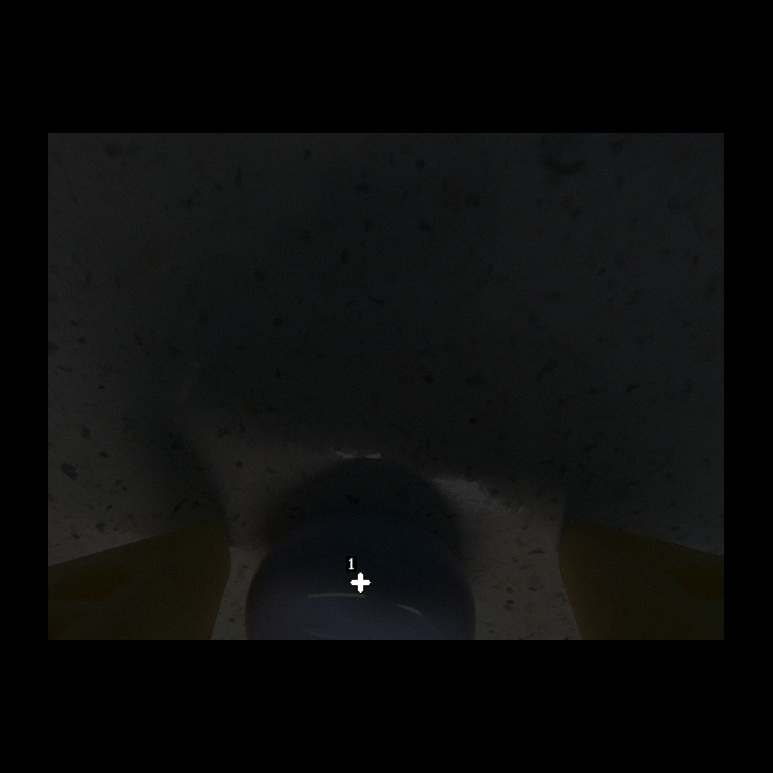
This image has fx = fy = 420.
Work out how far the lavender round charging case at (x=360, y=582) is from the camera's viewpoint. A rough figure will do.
Roughly 8 cm.
